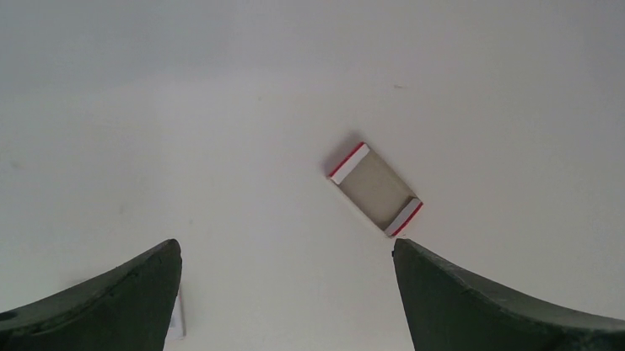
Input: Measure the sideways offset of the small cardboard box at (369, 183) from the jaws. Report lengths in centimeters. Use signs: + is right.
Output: 6.1
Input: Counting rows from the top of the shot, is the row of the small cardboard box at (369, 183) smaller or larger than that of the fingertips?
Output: smaller
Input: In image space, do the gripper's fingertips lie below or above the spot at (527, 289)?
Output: above
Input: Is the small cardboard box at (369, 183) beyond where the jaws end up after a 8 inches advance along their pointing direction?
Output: no
